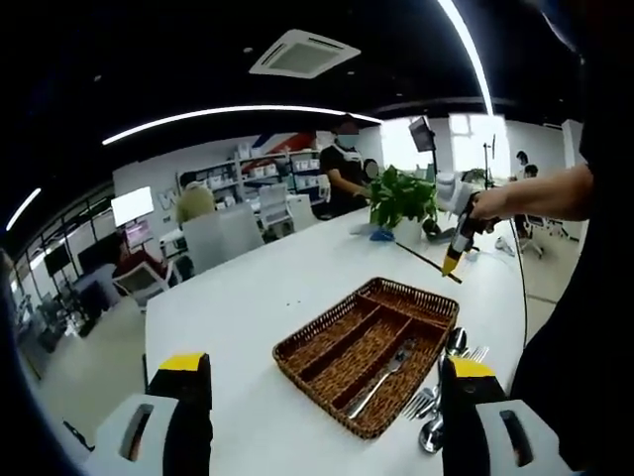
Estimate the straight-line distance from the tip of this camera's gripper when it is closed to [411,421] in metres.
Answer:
0.274

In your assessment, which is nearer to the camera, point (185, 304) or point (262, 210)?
point (185, 304)

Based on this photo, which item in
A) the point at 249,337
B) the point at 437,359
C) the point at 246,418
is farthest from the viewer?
the point at 249,337

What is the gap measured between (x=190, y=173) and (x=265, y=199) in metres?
1.140

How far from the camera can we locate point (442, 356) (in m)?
0.336

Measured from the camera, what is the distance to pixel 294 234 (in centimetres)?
123.2

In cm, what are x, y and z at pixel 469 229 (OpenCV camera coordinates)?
(25.9, -5.1, 32.0)

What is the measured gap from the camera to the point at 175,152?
3.395m

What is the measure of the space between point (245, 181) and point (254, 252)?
4.181 metres

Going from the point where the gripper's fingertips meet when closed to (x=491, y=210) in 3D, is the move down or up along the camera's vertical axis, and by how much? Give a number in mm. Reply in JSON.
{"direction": "up", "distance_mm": 133}

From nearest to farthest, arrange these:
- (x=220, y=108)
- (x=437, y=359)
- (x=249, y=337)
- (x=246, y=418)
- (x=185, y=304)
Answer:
(x=246, y=418) → (x=437, y=359) → (x=249, y=337) → (x=185, y=304) → (x=220, y=108)

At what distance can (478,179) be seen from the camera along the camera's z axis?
3.013m

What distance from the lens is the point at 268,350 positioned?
0.426 metres

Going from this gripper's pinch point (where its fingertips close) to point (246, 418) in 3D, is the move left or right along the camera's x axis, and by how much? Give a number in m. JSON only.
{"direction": "left", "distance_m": 0.142}

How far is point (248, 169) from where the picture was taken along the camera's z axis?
4488 mm

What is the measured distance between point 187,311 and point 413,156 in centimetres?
564.4

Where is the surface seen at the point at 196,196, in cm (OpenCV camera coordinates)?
(-133.1, -60.8, 174.3)

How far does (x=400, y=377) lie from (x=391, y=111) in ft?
20.915

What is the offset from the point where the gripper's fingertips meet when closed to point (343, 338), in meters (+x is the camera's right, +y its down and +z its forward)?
(0.031, 0.109, 0.265)

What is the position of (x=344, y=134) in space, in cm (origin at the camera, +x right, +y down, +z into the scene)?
(12.2, -95.8, 143.0)

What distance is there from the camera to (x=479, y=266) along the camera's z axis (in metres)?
0.608

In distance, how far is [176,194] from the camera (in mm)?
3677

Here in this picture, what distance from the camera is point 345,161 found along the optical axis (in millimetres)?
1498

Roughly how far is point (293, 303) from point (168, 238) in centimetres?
246.6

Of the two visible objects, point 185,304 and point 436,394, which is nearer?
point 436,394

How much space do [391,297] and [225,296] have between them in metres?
0.548

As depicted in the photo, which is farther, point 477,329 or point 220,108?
point 220,108
